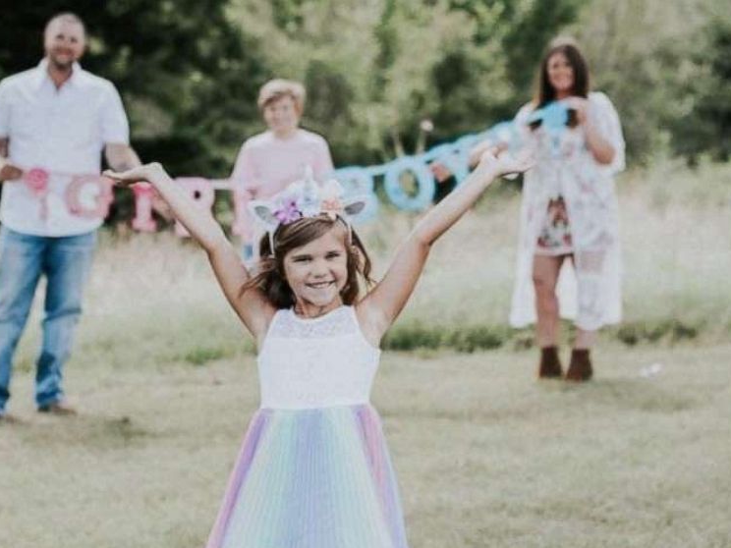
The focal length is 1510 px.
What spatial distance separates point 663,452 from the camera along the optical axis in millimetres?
5622

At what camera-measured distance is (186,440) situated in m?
6.03

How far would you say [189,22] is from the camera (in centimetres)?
1438

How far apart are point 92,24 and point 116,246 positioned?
343cm

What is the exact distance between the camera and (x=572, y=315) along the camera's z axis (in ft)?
26.0

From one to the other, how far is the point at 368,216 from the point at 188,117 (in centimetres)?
942

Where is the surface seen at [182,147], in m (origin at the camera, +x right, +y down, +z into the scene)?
(-1.76, -1.22, 14.45)

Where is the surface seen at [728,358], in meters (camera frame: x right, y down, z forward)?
(1.90, 0.44, 7.94)

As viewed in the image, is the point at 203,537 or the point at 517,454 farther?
the point at 517,454

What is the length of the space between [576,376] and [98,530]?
3.20 metres

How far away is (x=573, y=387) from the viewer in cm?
705

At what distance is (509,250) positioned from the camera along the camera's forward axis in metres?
11.4

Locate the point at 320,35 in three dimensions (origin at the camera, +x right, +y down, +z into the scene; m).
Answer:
(-0.65, -3.44, 21.72)

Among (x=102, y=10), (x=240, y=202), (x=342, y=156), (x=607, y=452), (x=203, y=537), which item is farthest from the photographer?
(x=342, y=156)

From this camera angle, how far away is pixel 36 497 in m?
5.06

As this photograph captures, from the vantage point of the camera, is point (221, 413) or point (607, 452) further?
point (221, 413)

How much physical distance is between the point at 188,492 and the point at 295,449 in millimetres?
1991

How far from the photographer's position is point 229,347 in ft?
27.7

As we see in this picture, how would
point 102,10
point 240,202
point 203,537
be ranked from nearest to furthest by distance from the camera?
point 203,537
point 240,202
point 102,10

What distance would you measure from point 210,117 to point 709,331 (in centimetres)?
733

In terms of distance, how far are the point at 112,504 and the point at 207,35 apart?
1010 cm

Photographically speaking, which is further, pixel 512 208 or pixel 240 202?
pixel 512 208

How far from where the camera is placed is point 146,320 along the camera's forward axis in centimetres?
882
